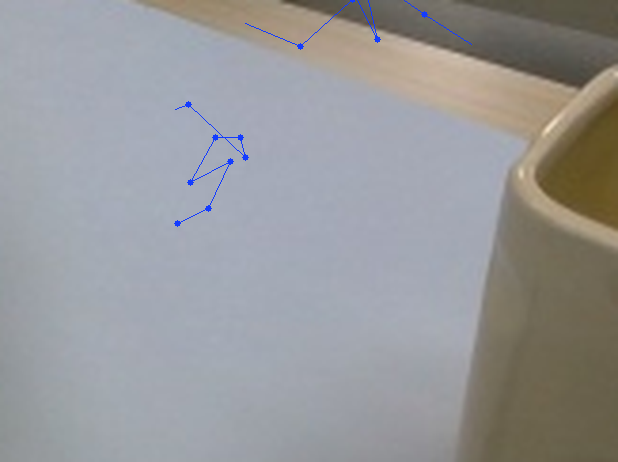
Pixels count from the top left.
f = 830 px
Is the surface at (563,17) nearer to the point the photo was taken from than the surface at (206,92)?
no

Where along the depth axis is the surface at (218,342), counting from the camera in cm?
27.7

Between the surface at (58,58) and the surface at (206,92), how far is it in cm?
9.5

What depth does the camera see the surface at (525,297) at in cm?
17.0

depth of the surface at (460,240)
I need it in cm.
32.3

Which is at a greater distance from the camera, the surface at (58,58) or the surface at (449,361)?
surface at (58,58)

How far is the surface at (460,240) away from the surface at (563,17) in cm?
128.4

